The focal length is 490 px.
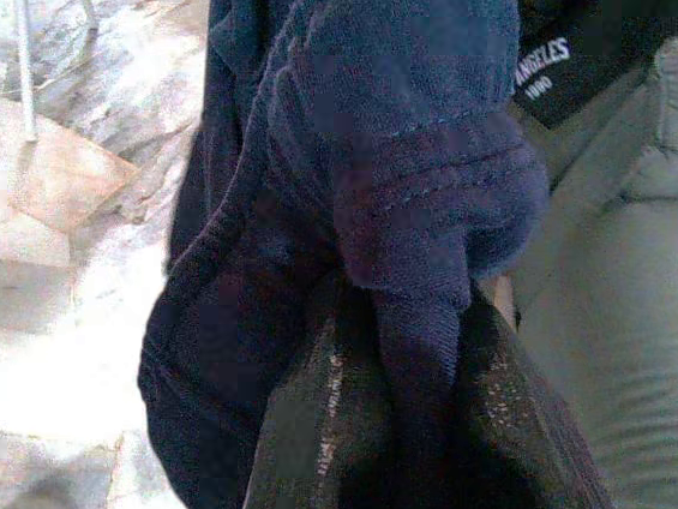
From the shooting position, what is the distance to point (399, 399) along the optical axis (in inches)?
2.44

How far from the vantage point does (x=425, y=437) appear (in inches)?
2.42

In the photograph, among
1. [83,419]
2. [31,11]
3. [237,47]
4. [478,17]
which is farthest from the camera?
[31,11]

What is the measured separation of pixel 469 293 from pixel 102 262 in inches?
35.96

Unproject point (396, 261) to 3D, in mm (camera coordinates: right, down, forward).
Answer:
(8, 1, 64)

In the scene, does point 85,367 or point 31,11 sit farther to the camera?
point 31,11

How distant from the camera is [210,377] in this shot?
0.336 feet

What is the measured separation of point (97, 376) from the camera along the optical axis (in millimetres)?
770

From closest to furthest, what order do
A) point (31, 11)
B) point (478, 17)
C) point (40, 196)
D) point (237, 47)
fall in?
point (478, 17)
point (237, 47)
point (40, 196)
point (31, 11)

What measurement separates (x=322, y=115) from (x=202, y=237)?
0.046m

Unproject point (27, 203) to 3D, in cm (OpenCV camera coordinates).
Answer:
(-56.8, -9.2, 90.2)

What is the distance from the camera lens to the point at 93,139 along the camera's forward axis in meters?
1.008

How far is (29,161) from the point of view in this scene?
3.118ft

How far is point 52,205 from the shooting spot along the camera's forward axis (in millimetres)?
909

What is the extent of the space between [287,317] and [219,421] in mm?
27

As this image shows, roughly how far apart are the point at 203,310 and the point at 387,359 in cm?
5.4

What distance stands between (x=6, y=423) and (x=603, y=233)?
0.900 meters

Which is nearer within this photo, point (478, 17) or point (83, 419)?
point (478, 17)

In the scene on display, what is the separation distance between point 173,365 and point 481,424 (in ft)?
0.233

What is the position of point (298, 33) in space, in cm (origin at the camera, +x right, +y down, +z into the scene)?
(-0.7, -3.9, 8.6)

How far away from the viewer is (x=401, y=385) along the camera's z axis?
0.203 feet

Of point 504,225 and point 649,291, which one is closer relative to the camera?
point 504,225

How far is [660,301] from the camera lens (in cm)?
57.4
